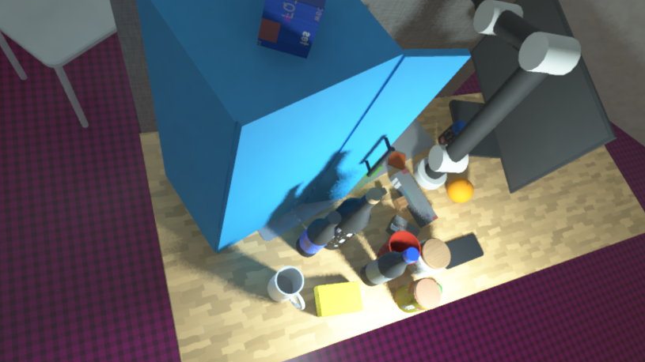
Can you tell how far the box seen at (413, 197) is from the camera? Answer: 113.0 cm
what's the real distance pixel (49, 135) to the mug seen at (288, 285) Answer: 151.0 cm
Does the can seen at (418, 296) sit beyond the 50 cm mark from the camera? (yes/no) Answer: yes
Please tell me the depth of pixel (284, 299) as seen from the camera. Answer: 90.0 cm
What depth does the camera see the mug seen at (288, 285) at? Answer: 95.8 cm
